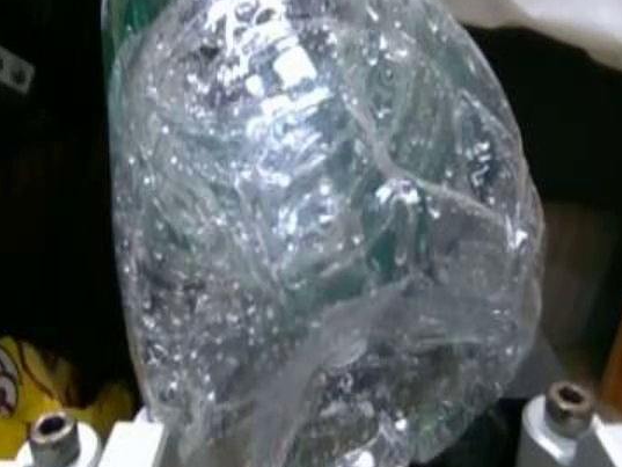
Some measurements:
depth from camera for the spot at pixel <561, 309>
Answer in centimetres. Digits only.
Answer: 74.0
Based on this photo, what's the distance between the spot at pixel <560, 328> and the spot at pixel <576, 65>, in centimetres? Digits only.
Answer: 30.1
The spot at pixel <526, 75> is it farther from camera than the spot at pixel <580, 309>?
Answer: no
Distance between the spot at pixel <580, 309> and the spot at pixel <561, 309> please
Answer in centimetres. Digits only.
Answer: 3.2
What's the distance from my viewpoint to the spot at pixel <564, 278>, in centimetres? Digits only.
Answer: 71.8
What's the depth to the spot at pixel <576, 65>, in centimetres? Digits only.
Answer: 56.1
